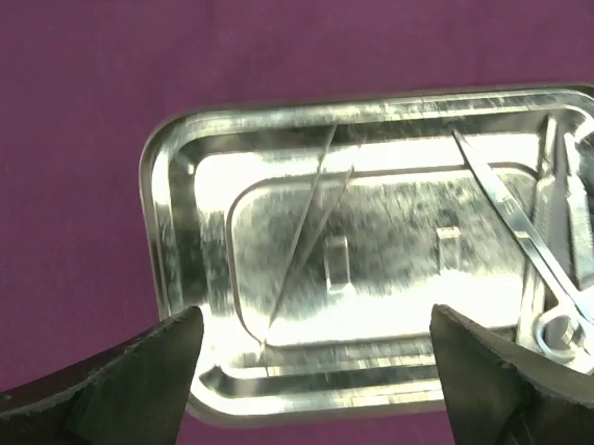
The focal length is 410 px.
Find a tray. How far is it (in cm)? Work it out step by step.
Pixel: (413, 239)
Edge pixels: (383, 98), (407, 409)
Size in the image = sqrt((407 - 383)^2 + (409 - 98)^2) = 312 px
Physical size ≈ 16.9 cm
Depth = focal length * physical size / size in the image = 410 * 16.9 / 312 = 22.2 cm
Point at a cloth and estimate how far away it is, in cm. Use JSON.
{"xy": [100, 65], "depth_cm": 19.7}
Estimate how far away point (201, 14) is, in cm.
19.4
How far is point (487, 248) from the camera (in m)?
0.216
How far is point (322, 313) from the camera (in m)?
0.219
